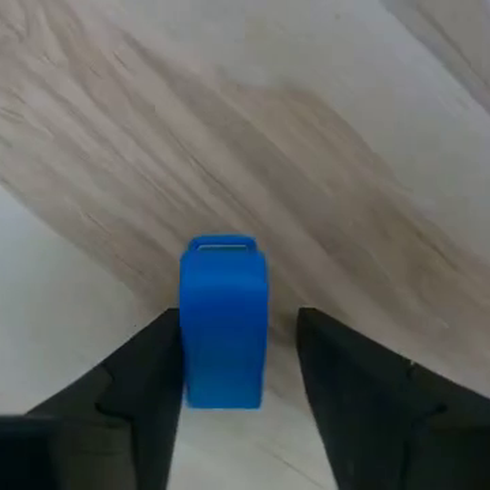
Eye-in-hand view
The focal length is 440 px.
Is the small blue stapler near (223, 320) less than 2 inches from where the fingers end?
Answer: yes
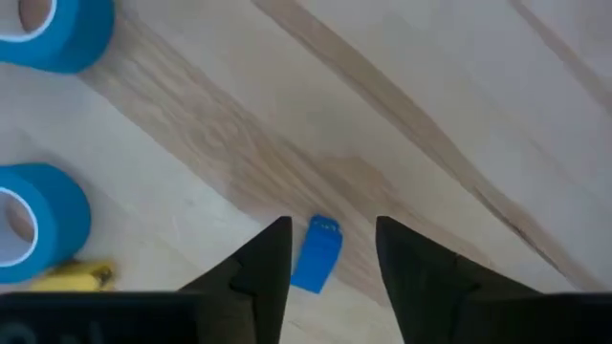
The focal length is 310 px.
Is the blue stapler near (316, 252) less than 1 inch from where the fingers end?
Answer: no
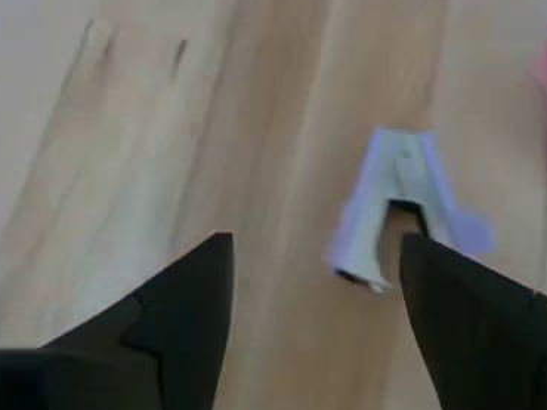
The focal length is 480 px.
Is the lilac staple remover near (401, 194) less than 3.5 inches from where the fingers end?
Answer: yes
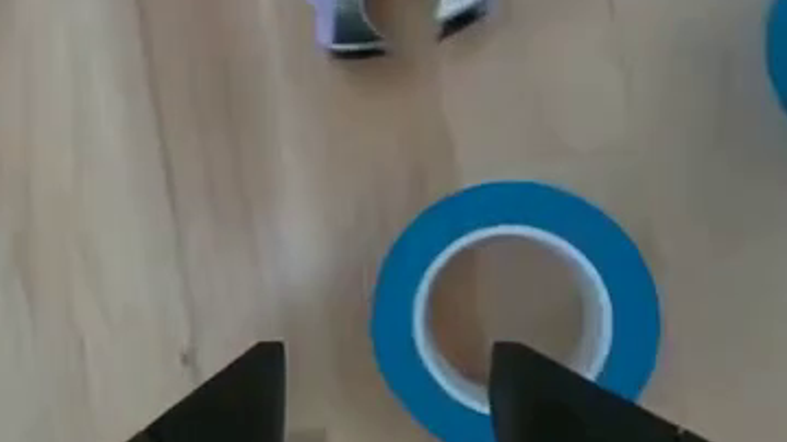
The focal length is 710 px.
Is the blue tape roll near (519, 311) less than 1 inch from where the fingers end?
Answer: no
